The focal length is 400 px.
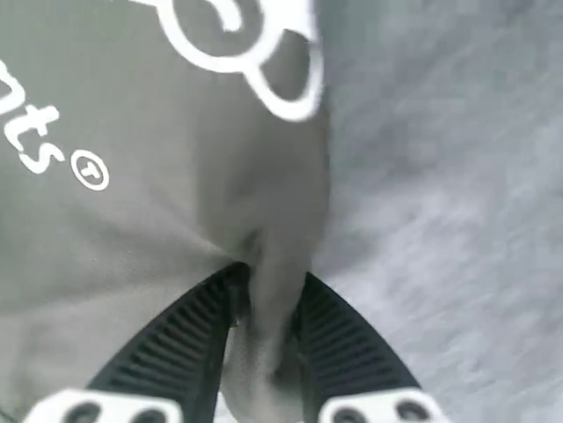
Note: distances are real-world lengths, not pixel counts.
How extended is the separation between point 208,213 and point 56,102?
0.193 feet

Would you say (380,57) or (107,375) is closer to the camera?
(107,375)

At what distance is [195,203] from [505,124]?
4.03 inches

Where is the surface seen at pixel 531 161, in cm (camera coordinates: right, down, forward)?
(7.9, -1.6, 12.9)

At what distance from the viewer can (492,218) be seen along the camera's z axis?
0.14 meters

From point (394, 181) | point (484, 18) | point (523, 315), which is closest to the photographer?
point (484, 18)

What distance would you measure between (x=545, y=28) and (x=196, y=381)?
0.426 feet

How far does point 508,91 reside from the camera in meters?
0.12

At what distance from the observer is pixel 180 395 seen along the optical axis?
0.08 metres

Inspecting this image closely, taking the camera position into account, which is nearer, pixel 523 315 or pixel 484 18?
pixel 484 18

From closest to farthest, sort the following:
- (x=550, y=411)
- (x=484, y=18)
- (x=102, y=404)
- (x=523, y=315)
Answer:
(x=102, y=404), (x=484, y=18), (x=523, y=315), (x=550, y=411)

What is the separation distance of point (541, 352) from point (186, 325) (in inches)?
5.86

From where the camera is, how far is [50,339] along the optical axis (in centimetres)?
16.6

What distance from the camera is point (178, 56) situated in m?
0.12

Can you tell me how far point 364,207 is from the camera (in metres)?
0.14

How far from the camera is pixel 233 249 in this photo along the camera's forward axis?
139 millimetres

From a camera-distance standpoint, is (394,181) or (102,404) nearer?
(102,404)

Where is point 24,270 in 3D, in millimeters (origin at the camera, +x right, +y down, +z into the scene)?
(-103, 23, 155)

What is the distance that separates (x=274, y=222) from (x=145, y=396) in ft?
0.22

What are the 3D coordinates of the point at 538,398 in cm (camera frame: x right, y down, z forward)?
(11.2, 8.4, 17.7)

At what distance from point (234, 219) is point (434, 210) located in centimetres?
6.9

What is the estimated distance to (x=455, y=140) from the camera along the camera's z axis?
0.13 meters

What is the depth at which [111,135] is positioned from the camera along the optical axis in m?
0.13
